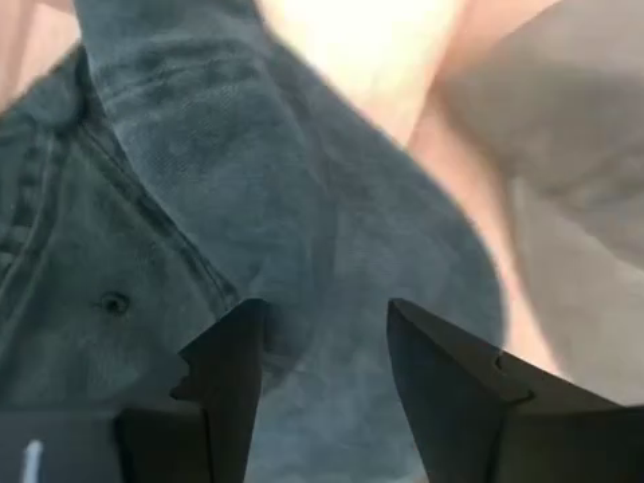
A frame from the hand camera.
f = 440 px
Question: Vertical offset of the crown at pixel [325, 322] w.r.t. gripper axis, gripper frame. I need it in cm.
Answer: Moving 1.5 cm down aligns it.

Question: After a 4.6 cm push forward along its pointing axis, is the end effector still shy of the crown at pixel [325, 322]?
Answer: Nope

